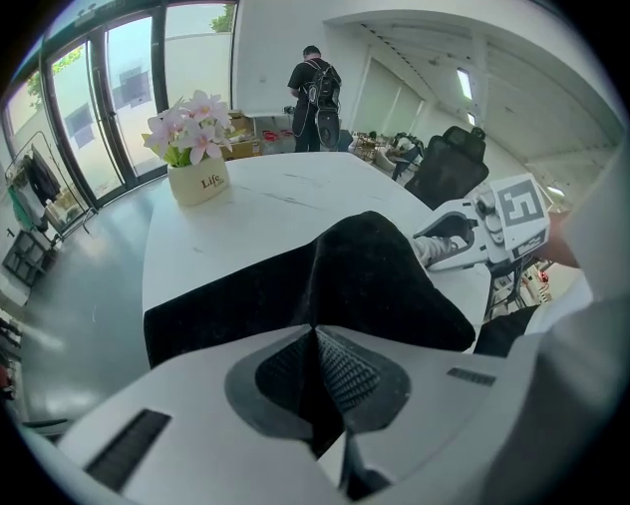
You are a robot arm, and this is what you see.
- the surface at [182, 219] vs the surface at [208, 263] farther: surface at [182, 219]
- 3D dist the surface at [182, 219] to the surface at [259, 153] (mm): 1723
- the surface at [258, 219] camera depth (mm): 249
